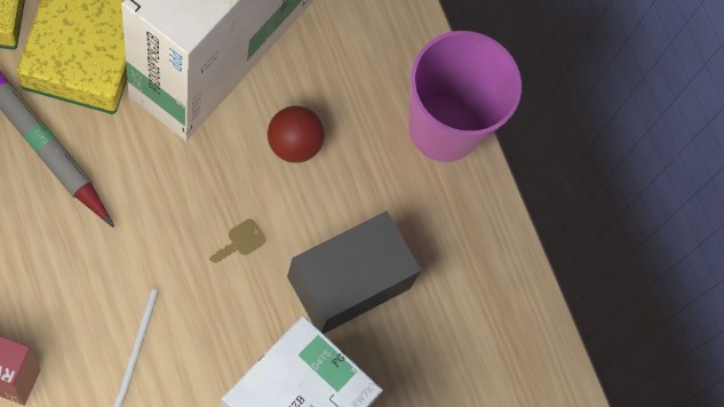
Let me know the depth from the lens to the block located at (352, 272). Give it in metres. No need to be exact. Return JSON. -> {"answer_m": 1.04}
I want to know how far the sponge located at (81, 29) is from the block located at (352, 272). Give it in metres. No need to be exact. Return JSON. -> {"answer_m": 0.27}
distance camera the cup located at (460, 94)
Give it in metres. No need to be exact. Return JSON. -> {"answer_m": 1.13}
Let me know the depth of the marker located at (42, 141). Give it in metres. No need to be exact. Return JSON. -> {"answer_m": 1.08}
